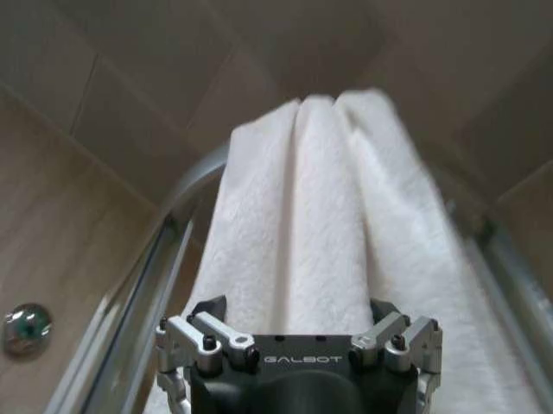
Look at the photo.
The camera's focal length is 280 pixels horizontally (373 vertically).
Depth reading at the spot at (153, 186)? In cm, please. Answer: 101.8 cm.
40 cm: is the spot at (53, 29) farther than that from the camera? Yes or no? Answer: Yes.
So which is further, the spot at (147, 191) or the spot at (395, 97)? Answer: The spot at (147, 191).
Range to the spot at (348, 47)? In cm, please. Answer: 75.9 cm.
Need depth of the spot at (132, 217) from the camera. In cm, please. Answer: 99.8 cm.
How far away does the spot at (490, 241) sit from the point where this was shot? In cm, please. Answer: 51.3 cm.
